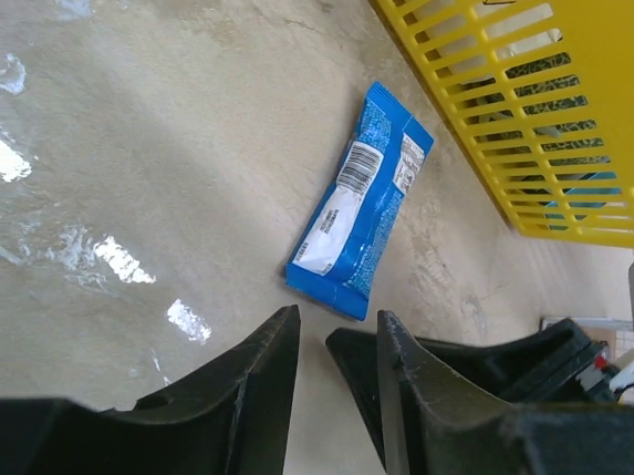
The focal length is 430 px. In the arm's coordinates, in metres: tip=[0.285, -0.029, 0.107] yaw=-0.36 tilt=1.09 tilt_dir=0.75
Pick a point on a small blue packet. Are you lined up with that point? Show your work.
Small blue packet: pixel (335, 258)
Where the gripper would land if lowered vertically: (220, 308)
Error right in the image ≈ 0.060 m
Error up in the image ≈ 0.027 m
Image right, in the arm's axes = (cos(yaw), sin(yaw)) = (cos(-0.36), sin(-0.36)) = (0.936, -0.352)
Image up, in the arm's axes = (-sin(yaw), cos(yaw)) = (0.352, 0.936)
Move = error right × image right + error up × image up = 0.060 × (0.936, -0.352) + 0.027 × (0.352, 0.936) = (0.066, 0.004) m
Target = tip + move = (0.285, -0.029) + (0.066, 0.004) = (0.351, -0.025) m
Length of the move = √(0.066² + 0.004²) = 0.066 m
Lined up (within 0.02 m)? 0.066 ≥ 0.02, so no
